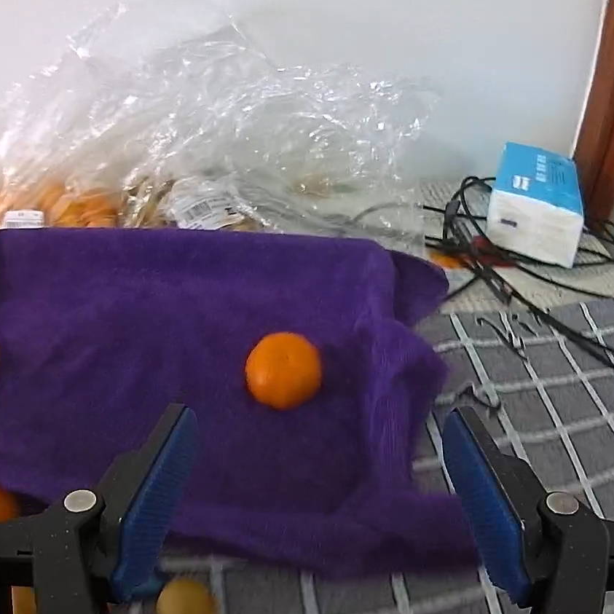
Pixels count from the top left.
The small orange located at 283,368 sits two hundred thirty-four millimetres from the camera.
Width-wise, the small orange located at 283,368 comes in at forty-one millimetres.
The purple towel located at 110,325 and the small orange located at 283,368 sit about one hundred forty-one millimetres from each other.
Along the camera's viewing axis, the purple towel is two hundred ninety-one millimetres out.
